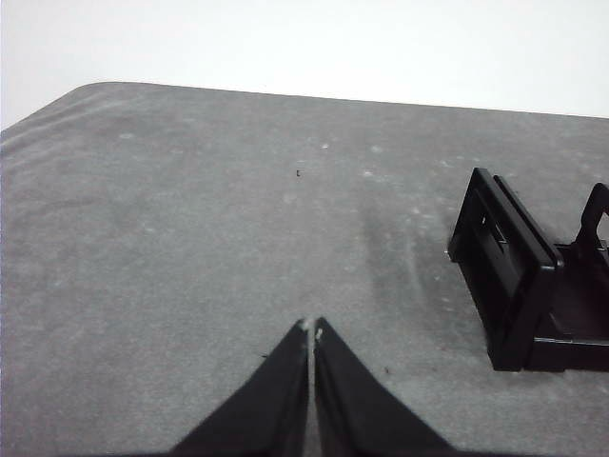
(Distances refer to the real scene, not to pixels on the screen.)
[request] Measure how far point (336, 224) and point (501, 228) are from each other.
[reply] 15.4 centimetres
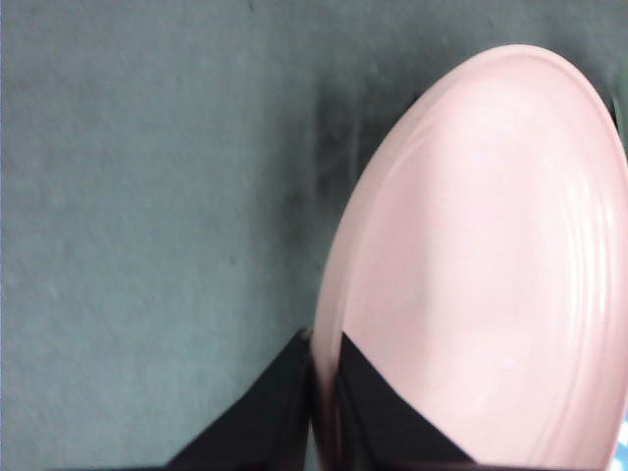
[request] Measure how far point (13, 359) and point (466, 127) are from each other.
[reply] 37.9 centimetres
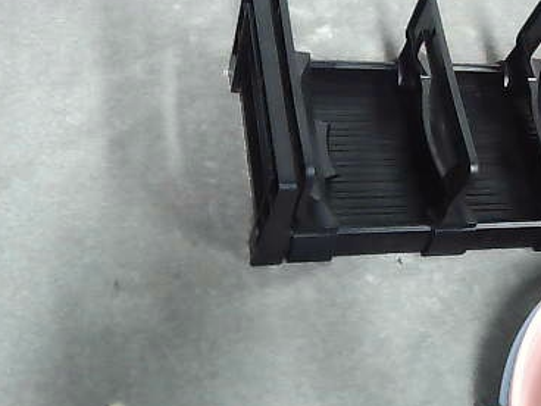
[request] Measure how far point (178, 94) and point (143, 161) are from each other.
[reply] 4.7 centimetres
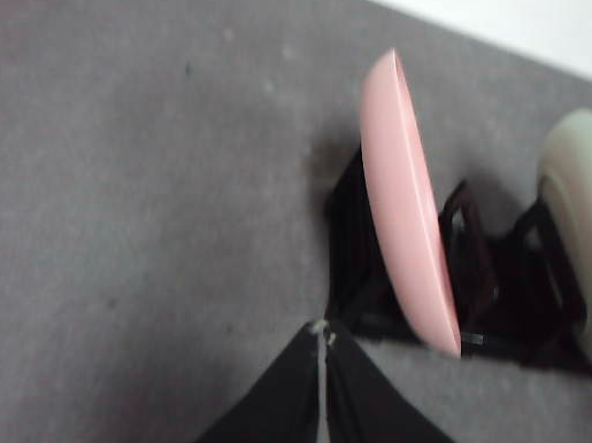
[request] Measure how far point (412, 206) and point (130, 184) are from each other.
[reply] 22.3 centimetres
